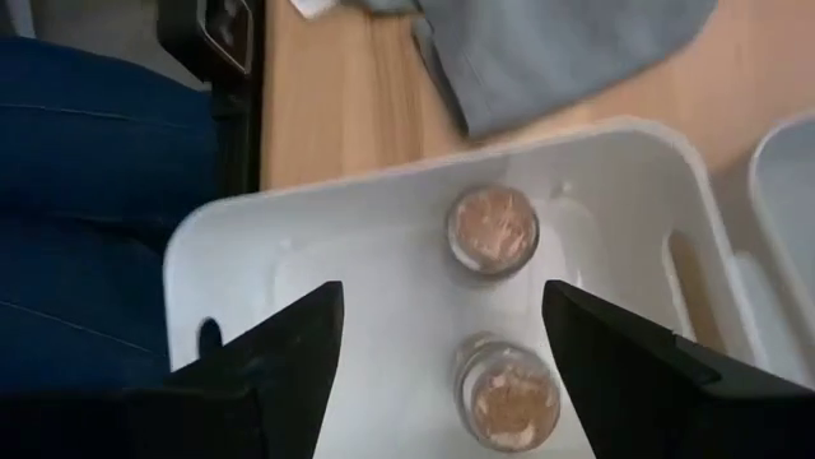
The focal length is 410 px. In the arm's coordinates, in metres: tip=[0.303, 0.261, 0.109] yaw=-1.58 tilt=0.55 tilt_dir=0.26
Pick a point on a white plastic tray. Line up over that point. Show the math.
White plastic tray: pixel (613, 179)
Spot straight below the gripper: (457, 299)
Offset right in the image: about 0.073 m
Offset up in the image: about 0.054 m
Image right, in the arm's axes = (cos(yaw), sin(yaw)) = (cos(-1.58), sin(-1.58)) = (-0.009, -1.000)
Image up, in the arm's axes = (-sin(yaw), cos(yaw)) = (1.000, -0.009)
Move = offset right * image right + offset up * image up = 0.073 * (-0.009, -1.000) + 0.054 * (1.000, -0.009) = (0.053, -0.073) m
Goal = tip + move = (0.303, 0.261) + (0.053, -0.073) = (0.356, 0.188) m
Distance to move = sqrt(0.053^2 + (-0.073)^2) = 0.090 m
Lined up already (within 0.02 m)? 0.090 >= 0.02, so no
